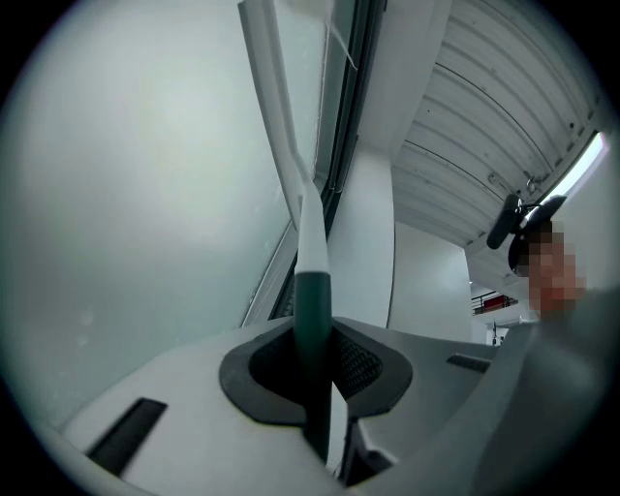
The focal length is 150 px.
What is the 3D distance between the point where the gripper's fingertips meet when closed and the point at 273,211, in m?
0.242

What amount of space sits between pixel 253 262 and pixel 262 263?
39mm

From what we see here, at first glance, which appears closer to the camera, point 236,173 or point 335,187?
point 236,173

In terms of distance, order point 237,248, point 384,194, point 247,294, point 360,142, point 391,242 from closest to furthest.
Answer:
1. point 237,248
2. point 247,294
3. point 391,242
4. point 384,194
5. point 360,142

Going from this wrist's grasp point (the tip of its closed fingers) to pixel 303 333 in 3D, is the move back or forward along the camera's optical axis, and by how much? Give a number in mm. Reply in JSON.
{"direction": "back", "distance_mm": 29}

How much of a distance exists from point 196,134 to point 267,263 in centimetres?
29.1

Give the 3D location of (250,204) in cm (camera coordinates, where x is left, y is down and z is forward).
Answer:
(9.5, -6.7, 21.6)

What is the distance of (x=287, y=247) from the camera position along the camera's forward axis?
1.223ft

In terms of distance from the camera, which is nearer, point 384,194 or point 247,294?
point 247,294

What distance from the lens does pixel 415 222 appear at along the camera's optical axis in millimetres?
1659

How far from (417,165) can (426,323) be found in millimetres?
1395

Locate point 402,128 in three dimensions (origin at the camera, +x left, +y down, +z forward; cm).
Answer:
(-64.7, -84.5, 76.5)

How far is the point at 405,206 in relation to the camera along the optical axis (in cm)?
153.2

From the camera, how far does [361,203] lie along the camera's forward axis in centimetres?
59.0

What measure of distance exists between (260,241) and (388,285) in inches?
15.67

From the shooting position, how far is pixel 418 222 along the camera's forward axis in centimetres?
164.3

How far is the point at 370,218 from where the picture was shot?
554 millimetres

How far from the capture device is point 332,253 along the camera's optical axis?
473 millimetres

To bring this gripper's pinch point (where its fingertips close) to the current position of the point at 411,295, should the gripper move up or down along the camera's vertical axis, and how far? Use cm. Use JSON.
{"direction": "down", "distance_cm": 10.7}

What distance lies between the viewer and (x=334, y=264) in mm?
453

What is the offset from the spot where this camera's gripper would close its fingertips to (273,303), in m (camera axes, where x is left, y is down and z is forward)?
(0.091, 0.072, 0.197)

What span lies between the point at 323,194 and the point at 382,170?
528 mm

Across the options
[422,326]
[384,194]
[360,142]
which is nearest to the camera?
[422,326]

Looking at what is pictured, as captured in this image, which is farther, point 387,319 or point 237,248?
point 387,319

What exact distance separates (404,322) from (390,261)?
20.4 centimetres

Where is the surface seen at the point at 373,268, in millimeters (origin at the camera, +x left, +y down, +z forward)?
(-202, 70, 450)

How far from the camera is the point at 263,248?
306 mm
